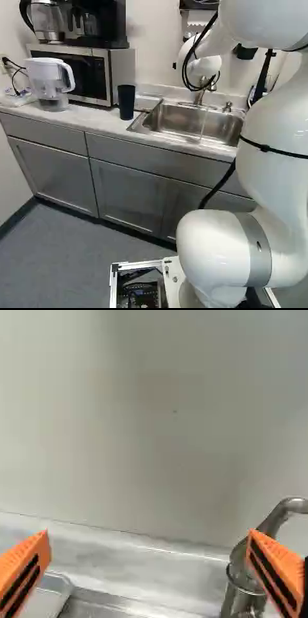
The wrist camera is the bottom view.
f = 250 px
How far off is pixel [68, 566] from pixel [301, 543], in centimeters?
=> 37.2 centimeters
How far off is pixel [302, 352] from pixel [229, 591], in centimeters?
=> 25.6 centimeters
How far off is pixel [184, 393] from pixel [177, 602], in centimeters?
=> 32.0 centimeters
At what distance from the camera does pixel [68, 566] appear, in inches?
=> 16.7 inches
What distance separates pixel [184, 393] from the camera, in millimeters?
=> 296 millimeters
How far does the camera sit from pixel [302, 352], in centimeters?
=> 25.7 centimeters
